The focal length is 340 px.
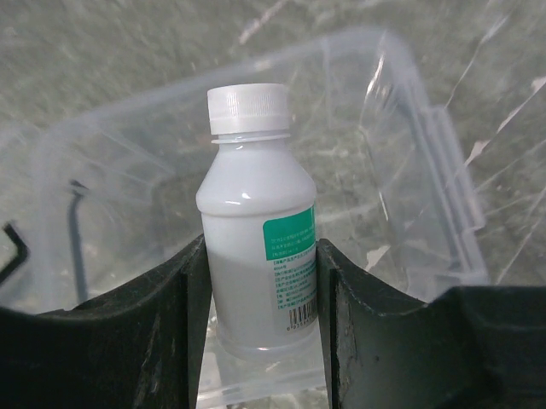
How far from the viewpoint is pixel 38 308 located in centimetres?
30.7

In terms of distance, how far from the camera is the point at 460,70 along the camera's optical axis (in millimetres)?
282

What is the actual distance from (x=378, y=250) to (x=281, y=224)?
179mm

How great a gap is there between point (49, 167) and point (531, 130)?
43.5cm

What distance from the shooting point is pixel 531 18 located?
10.99 inches

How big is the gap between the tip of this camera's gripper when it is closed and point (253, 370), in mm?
172

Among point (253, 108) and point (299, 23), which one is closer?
point (253, 108)

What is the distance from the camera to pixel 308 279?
0.124 meters

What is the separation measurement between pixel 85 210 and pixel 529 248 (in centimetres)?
38.1

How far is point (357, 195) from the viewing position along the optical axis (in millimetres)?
279

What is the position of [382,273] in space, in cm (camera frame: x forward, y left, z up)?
(26.7, -8.2, -5.7)

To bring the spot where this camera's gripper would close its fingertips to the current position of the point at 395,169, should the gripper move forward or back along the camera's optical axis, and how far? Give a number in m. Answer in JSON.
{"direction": "forward", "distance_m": 0.128}

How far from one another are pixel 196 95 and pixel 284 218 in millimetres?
242

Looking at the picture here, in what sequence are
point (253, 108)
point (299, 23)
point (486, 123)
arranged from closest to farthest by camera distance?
point (253, 108) → point (486, 123) → point (299, 23)

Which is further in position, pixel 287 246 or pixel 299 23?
pixel 299 23

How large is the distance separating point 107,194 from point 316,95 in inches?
8.42

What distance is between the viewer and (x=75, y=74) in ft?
1.110

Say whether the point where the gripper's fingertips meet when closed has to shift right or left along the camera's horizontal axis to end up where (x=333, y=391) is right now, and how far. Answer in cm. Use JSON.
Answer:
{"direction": "right", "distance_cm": 1.9}

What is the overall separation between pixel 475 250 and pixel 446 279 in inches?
1.29

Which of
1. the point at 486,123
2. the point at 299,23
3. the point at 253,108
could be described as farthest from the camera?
the point at 299,23

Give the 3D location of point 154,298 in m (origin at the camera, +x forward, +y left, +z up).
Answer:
(0.079, 0.029, -0.023)

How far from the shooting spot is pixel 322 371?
264 millimetres

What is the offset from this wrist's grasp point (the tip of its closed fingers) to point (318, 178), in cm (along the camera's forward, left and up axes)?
(13.7, -3.6, 3.7)

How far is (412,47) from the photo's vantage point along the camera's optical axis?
0.291m

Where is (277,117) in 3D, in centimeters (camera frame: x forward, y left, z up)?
(11.6, 0.1, 2.9)

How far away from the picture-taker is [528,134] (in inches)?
10.49

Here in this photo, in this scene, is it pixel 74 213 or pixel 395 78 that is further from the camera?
pixel 74 213
